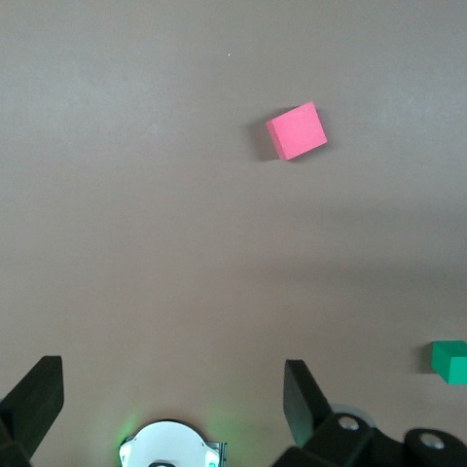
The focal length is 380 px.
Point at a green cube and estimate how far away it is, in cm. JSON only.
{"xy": [457, 362], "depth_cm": 58.7}
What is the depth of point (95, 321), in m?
0.661
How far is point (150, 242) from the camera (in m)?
0.622
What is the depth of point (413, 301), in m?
0.620
